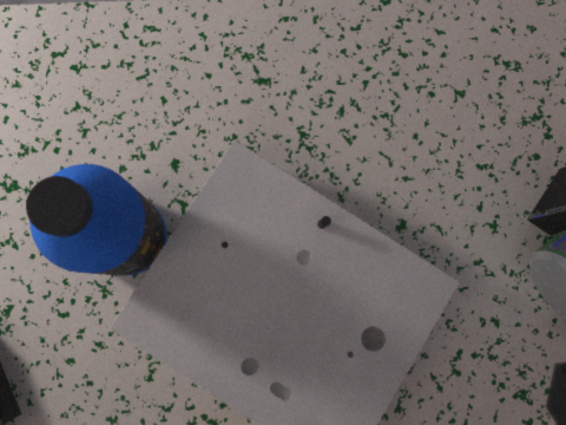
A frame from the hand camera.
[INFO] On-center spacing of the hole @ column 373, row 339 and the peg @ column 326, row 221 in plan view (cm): 8.7
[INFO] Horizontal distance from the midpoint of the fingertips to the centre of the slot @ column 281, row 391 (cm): 5.6
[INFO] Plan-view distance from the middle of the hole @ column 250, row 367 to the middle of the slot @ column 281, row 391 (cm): 2.7
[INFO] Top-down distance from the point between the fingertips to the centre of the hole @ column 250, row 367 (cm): 3.6
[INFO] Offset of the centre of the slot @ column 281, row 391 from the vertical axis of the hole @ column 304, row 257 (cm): 9.3
